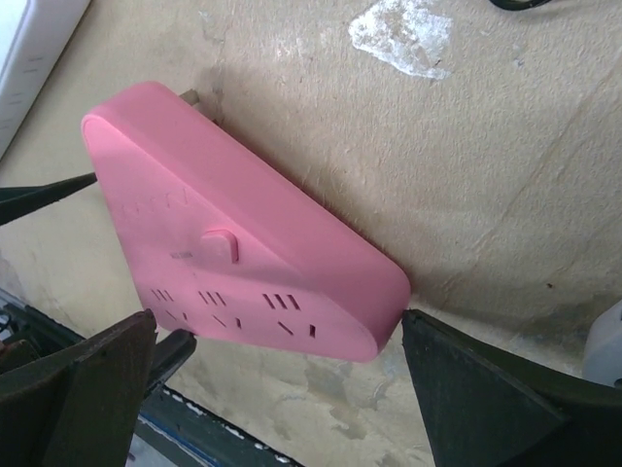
Give me the depth of the spot at (399, 373).
Approximately 18.4 centimeters.
Depth difference? the spot at (70, 303) vs. the spot at (120, 255).
Approximately 11.8 centimeters.
Is the spot at (148, 218) at less than 10 centimeters from the camera? True or false?
False.
Camera-to-spot at (353, 417) range?
Approximately 21.8 centimeters.
distance the spot at (70, 303) and the spot at (204, 215)
Approximately 34.9 centimeters.
distance from camera to the spot at (204, 215)?
Approximately 14.2 centimeters.
distance from camera to the spot at (314, 117)?
Approximately 15.2 centimeters.
I'd like to know the distance between the spot at (120, 255) and the spot at (353, 417).
Approximately 19.3 centimeters.
